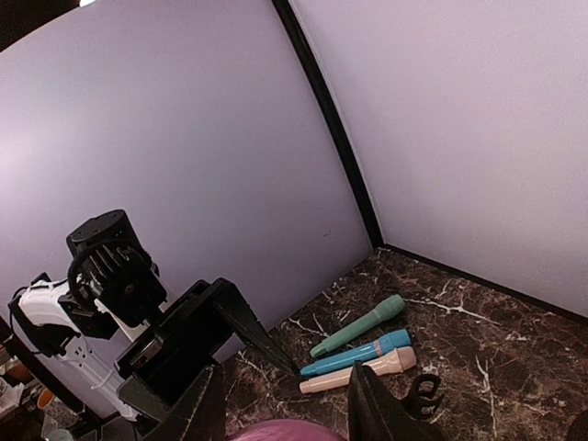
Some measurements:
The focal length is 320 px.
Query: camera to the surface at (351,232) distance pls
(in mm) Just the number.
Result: 932
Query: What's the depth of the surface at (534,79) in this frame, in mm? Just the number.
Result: 332
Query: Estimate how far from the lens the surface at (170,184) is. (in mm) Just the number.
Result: 681
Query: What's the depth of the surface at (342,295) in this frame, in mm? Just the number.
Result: 810
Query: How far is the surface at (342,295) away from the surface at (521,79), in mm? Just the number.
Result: 650
